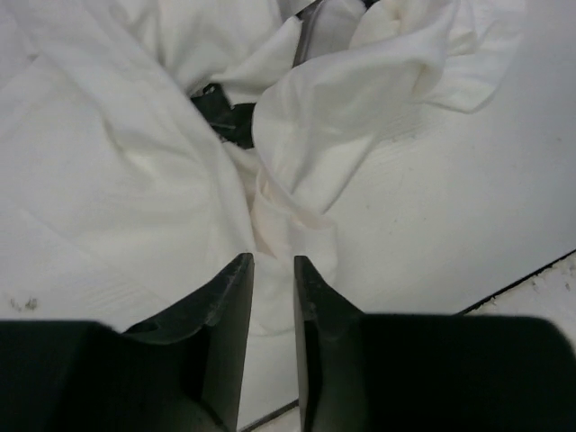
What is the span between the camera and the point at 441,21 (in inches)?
7.85

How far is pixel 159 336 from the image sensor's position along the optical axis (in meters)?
0.065

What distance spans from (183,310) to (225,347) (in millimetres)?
16

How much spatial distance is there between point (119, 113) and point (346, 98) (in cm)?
14.3

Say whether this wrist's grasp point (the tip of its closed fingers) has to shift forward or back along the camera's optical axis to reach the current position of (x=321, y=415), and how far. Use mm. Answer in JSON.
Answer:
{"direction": "back", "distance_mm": 80}

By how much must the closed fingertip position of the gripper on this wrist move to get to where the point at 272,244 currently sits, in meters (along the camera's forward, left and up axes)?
(0.085, 0.003, 0.002)

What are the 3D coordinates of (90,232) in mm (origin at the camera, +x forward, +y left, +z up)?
(239, 133, -8)

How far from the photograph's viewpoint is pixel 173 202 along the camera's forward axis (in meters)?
0.250

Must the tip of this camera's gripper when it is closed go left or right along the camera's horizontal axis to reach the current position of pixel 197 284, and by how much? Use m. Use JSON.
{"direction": "left", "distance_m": 0.056}

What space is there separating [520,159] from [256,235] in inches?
9.52

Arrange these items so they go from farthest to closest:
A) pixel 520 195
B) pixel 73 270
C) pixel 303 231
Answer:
1. pixel 520 195
2. pixel 73 270
3. pixel 303 231

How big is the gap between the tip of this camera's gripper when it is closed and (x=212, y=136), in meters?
0.109

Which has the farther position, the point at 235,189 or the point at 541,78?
the point at 541,78

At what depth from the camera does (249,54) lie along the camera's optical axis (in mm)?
258

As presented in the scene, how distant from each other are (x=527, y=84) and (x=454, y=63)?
0.076 metres

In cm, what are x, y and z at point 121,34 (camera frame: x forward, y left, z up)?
(20.4, 9.6, 11.0)

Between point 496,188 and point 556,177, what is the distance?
0.063 m

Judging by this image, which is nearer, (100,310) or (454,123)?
(100,310)

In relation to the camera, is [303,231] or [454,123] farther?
[454,123]

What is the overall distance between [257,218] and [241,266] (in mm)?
114

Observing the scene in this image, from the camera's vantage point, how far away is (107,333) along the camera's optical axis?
0.129 ft

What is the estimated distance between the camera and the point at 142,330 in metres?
0.070

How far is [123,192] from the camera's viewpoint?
9.64 inches

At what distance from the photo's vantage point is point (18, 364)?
0.104 ft

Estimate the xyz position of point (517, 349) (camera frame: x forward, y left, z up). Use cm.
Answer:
(3.2, -2.2, -1.2)

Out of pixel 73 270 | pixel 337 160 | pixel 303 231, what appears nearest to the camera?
pixel 303 231

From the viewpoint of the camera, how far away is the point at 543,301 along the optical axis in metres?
0.293
